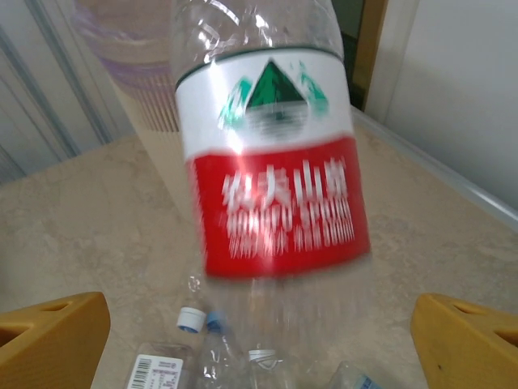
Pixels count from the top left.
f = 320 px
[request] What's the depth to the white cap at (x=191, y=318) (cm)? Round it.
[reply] Close to 37 centimetres.
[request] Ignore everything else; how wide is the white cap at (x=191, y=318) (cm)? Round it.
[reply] The white cap at (x=191, y=318): about 3 centimetres.
